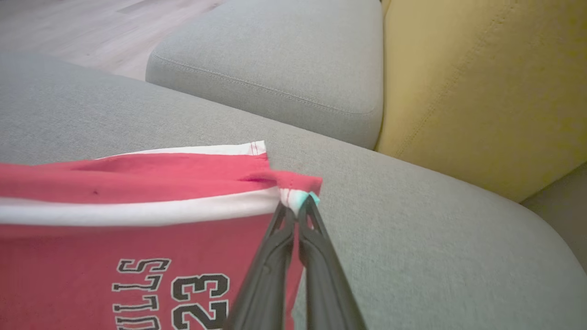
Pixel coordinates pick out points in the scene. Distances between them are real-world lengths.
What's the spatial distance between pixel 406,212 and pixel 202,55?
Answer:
50.1 cm
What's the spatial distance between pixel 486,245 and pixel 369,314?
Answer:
18.2 cm
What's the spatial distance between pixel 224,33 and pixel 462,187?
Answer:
58.8 cm
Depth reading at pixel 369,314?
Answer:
18.7 cm
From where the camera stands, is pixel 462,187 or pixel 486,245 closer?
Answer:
Pixel 486,245
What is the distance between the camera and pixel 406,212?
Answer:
26.7 cm
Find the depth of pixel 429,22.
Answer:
42.0 cm
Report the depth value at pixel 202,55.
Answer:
48.1 cm
